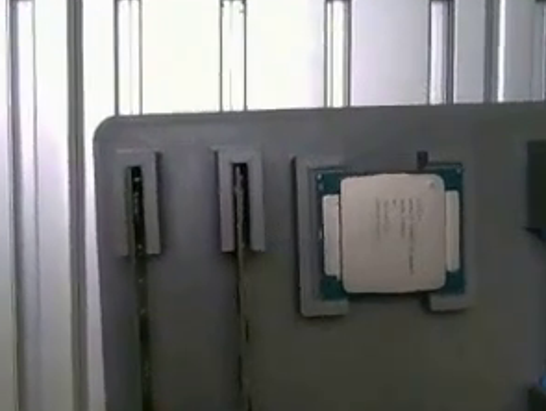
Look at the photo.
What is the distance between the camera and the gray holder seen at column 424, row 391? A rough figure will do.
Approximately 28 cm

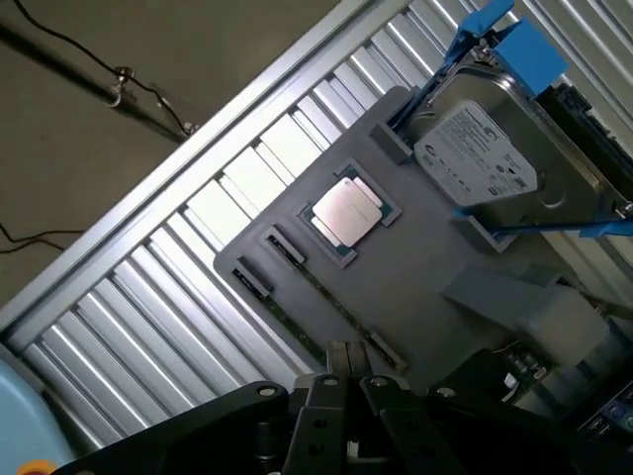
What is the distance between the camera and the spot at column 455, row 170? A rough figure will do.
Approximately 25 cm

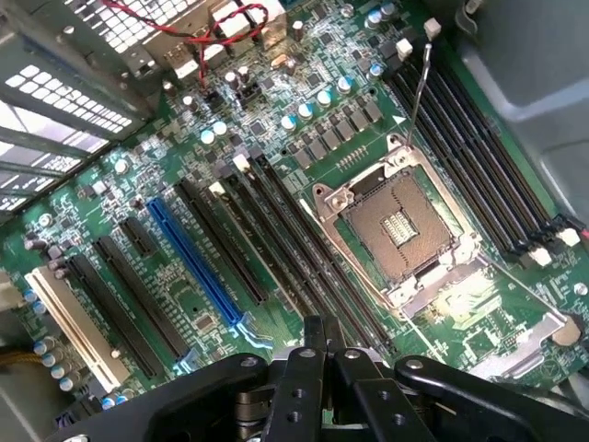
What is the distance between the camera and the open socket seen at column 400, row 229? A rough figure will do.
Approximately 23 cm

